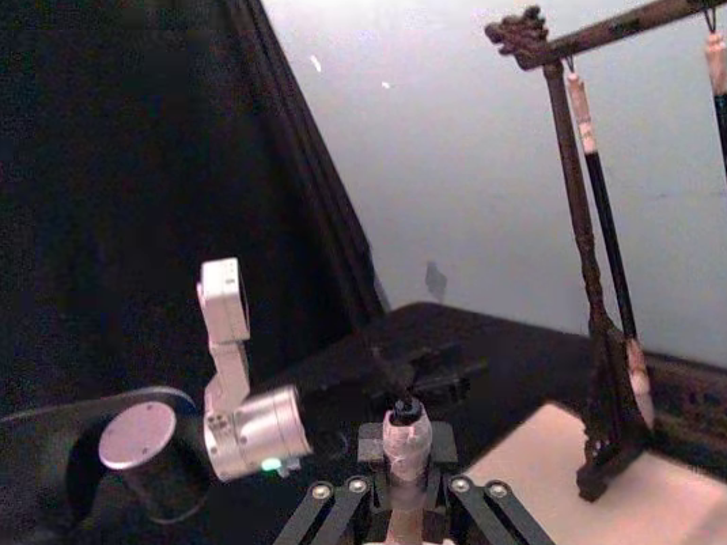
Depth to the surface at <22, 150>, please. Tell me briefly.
Looks like 81cm.
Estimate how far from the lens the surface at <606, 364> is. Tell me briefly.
About 40cm from the camera.
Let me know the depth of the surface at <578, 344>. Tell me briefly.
Maybe 64cm.
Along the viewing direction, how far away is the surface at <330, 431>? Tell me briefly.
42cm, roughly.
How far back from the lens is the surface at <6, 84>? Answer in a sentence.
The surface at <6, 84> sits about 80cm away.
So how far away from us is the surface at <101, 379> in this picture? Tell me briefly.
Roughly 89cm from the viewpoint.
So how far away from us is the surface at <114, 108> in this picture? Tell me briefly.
87cm or so.
